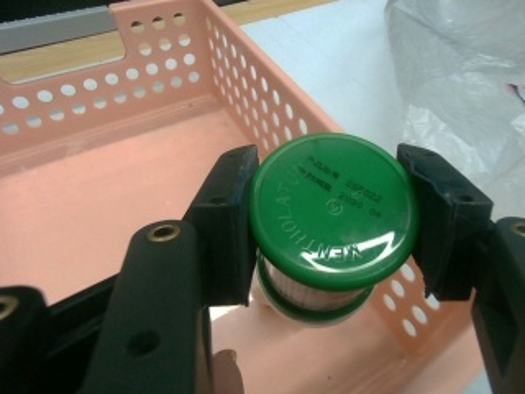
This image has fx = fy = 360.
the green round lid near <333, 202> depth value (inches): 2.9
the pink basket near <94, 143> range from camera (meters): 0.273
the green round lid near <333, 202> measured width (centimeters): 3.4
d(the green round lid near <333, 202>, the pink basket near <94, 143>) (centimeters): 26.6
